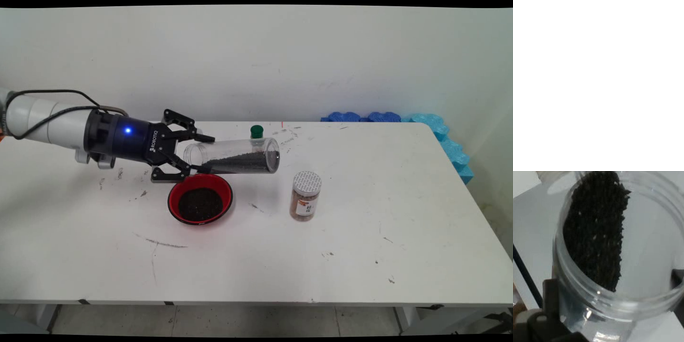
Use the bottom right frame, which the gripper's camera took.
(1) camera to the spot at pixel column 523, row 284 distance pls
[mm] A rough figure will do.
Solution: 1149
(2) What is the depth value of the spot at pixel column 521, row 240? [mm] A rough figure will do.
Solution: 1178
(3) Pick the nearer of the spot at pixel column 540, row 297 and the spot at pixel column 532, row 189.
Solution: spot at pixel column 540, row 297
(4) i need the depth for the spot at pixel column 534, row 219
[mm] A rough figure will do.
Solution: 1170
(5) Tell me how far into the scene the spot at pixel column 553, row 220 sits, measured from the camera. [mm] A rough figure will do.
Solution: 1163
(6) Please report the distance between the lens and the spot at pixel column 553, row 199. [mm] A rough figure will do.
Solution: 1160
